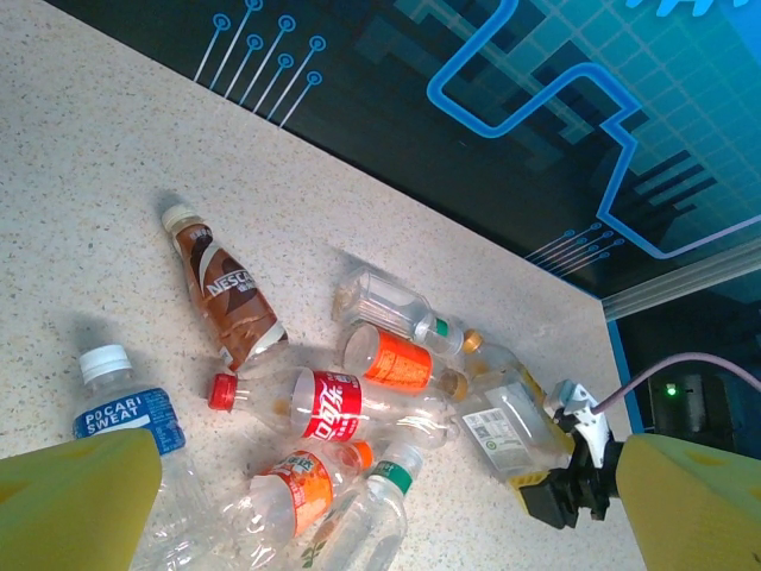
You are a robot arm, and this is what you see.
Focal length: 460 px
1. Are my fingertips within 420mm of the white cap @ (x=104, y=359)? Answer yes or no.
Yes.
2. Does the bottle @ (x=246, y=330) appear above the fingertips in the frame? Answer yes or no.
Yes.
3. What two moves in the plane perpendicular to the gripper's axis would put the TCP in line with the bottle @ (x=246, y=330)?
Left: 117mm, down: 135mm.
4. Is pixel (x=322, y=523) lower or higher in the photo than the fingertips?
Lower.
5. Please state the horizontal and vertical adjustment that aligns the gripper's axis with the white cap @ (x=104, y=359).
Left: 201mm, down: 122mm.
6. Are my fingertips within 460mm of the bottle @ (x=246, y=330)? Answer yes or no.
Yes.
